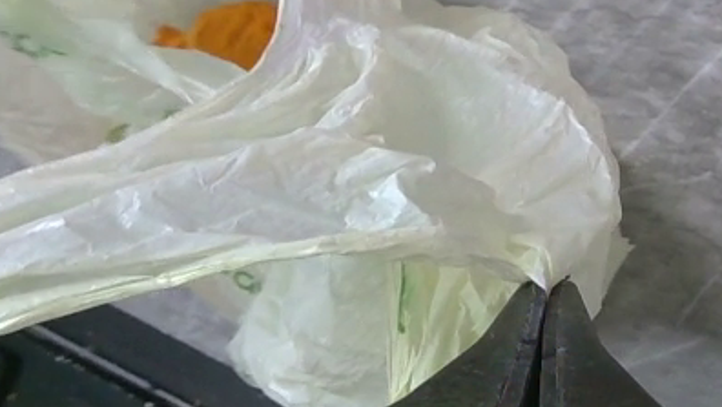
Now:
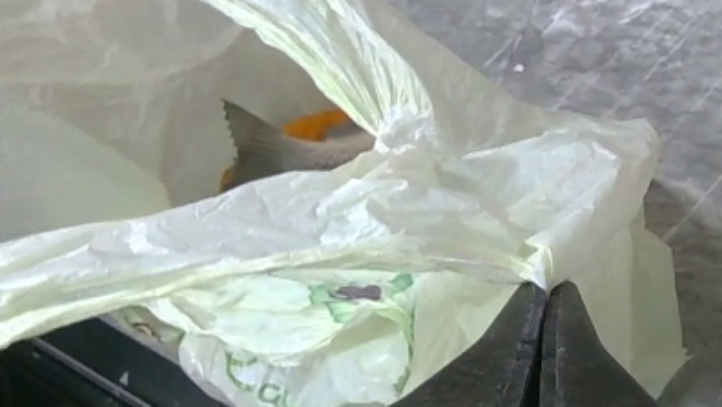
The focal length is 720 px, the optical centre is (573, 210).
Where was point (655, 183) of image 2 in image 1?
[615, 93]
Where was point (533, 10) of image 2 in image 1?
out of view
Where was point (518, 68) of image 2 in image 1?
out of view
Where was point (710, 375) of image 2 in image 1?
[671, 295]
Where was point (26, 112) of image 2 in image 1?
out of view
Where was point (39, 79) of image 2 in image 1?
out of view
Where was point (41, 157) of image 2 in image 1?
out of view
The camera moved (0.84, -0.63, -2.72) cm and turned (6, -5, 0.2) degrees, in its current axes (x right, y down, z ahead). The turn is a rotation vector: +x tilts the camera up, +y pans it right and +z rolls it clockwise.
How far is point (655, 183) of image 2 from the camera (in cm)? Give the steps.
Same point in image 1: (615, 93)
Lens distortion: small
Corrected for the turn = (615, 93) rotated by (-6, 5, -0.2) degrees = (677, 168)
Shift in x = 677 - 655 = 22 px
Pixels from centre = 677 - 573 = 104 px
Depth = (focal length * move right - pixels from centre * move ahead) / shift = (720 * 0.84 - 104 * (-2.72)) / 22 = (604.8 - (-282.88)) / 22 = 887.68 / 22 = 40.3 cm
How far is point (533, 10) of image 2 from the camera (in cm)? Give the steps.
Same point in image 1: out of view, so can't triangulate
Depth ≈ 44.7 cm
